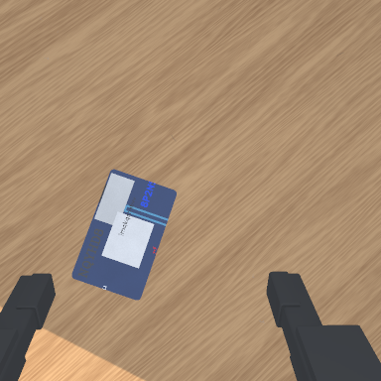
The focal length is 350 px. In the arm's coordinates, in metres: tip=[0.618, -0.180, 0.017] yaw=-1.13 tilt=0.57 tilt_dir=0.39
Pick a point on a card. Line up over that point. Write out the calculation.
Card: pixel (124, 234)
Spot straight below the gripper: (162, 252)
Gap right in the picture ≈ -0.029 m
Gap up in the picture ≈ 0.015 m
Picture right, in the arm's axes = (cos(yaw), sin(yaw)) = (cos(-1.13), sin(-1.13)) = (0.427, -0.904)
Picture up, in the arm's axes = (-sin(yaw), cos(yaw)) = (0.904, 0.427)
Move = gap right × picture right + gap up × picture up = -0.029 × (0.427, -0.904) + 0.015 × (0.904, 0.427) = (0.001, 0.033) m
New position = tip + move = (0.618, -0.180) + (0.001, 0.033) = (0.619, -0.147) m
Distance to move = √(0.001² + 0.033²) = 0.033 m
Already lined up (within 0.02 m)? 0.033 ≥ 0.02, so no
